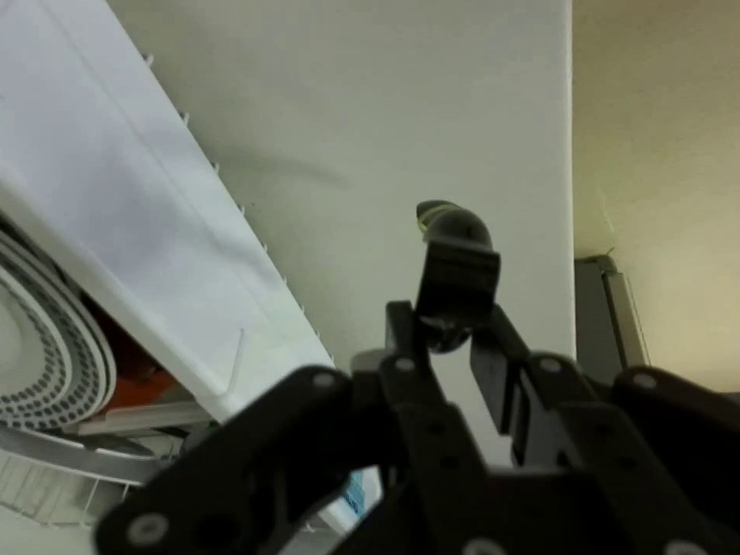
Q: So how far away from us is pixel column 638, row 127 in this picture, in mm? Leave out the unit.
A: 1246
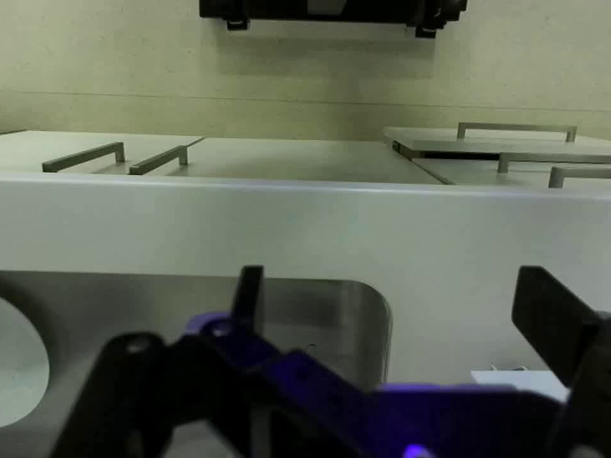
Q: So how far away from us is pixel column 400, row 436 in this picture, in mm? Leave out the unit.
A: 72
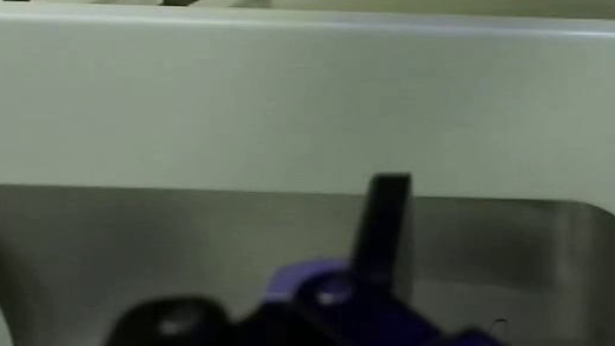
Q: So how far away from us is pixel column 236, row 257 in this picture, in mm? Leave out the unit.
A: 670
